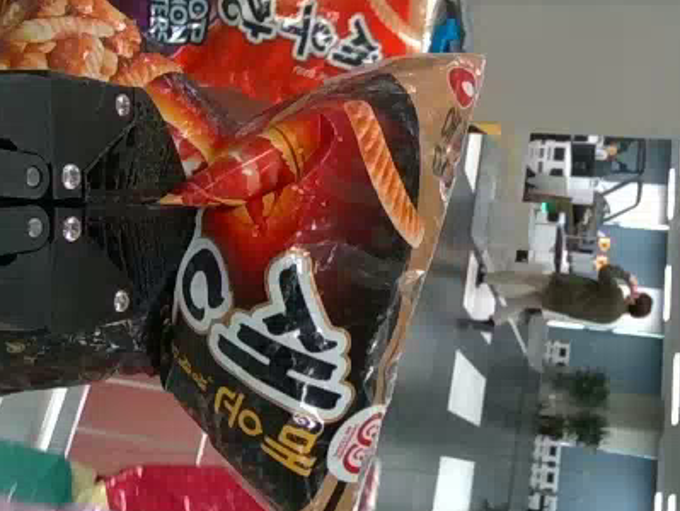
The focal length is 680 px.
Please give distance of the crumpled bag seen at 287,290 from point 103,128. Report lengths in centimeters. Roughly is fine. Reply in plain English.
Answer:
roughly 5cm
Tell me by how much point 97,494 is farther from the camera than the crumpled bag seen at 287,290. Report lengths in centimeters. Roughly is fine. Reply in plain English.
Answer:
Roughly 13cm farther from the camera.
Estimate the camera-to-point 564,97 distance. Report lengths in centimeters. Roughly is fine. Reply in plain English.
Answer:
Roughly 204cm from the viewpoint.
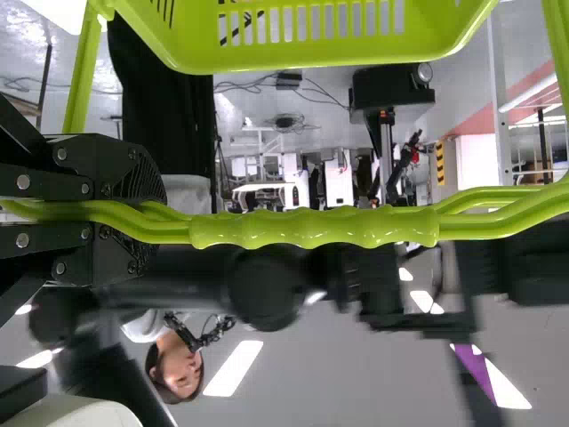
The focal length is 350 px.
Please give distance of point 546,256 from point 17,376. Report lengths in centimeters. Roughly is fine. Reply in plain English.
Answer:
roughly 32cm
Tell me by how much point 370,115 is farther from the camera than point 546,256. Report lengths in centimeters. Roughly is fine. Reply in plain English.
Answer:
Roughly 253cm farther from the camera.
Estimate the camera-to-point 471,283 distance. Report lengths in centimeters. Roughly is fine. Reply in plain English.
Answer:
Roughly 26cm from the viewpoint.
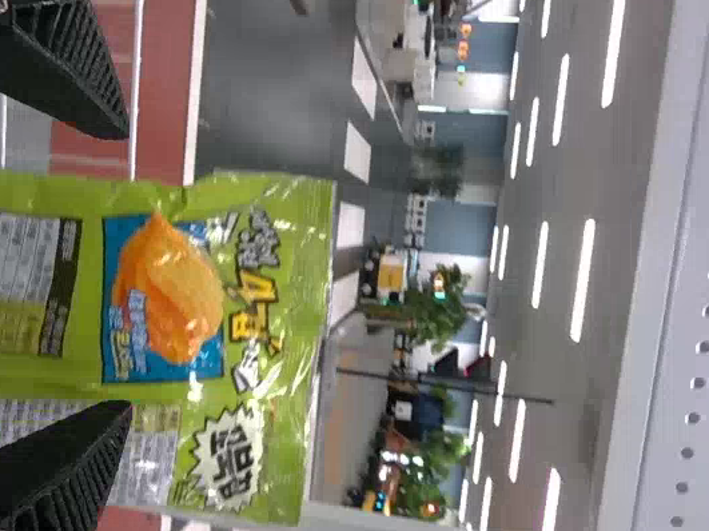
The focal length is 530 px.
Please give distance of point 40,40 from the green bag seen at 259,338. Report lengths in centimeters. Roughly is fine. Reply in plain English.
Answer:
roughly 14cm
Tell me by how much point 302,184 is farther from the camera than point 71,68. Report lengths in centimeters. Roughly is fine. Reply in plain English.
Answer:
Roughly 12cm farther from the camera.
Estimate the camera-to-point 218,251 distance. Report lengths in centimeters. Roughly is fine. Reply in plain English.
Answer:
Roughly 22cm from the viewpoint.
